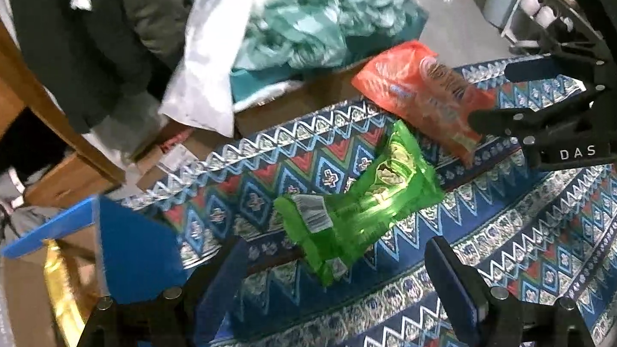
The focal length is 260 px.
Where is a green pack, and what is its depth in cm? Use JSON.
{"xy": [335, 227], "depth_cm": 17.8}
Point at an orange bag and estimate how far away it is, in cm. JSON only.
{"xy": [406, 80], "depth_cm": 22.9}
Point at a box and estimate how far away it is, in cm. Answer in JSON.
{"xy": [125, 245], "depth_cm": 12.4}
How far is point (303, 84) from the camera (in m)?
0.355
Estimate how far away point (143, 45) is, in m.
0.281
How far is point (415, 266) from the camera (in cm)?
21.2
